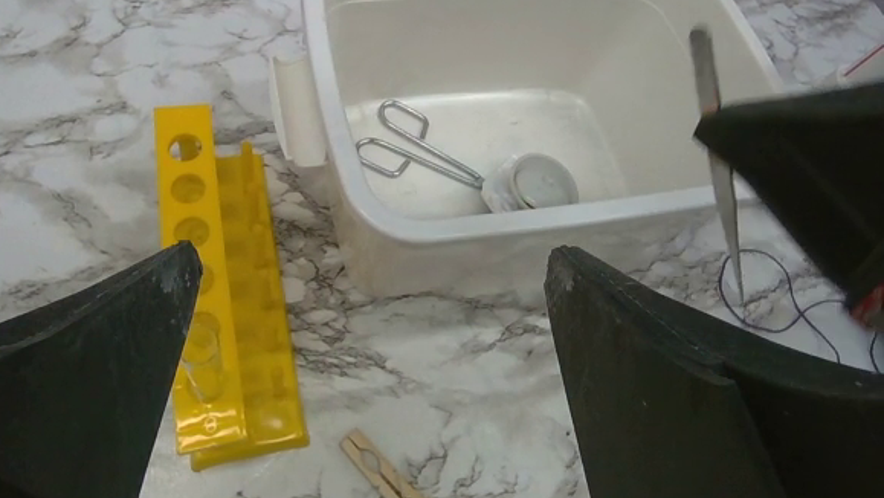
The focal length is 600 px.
sideways move needed to align with the small round lid @ (542, 182)? 131 millimetres right
What's the range from the camera to the white bin @ (529, 42)? 540 millimetres
Is the small round lid @ (542, 182) still farther away than 110 millimetres along the line the tool tip is pointing? yes
What's the sideways correction so the jaws line up with the white bin @ (529, 42)? 124 millimetres right
